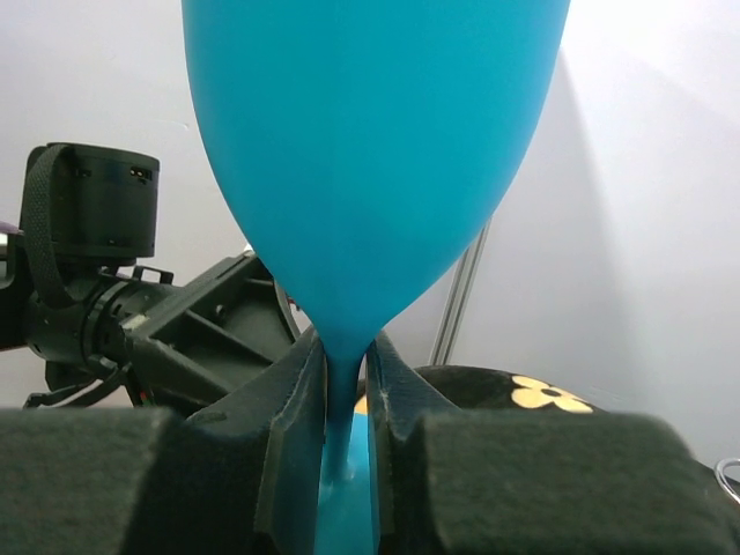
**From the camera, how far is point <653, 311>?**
The camera's distance to point <653, 311> comes out to 25.8 inches.

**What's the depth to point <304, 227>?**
Seen from the camera, point <304, 227> lies at a depth of 3.5 inches.

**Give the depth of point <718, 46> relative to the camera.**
Looking through the camera, point <718, 46> is about 24.7 inches away.

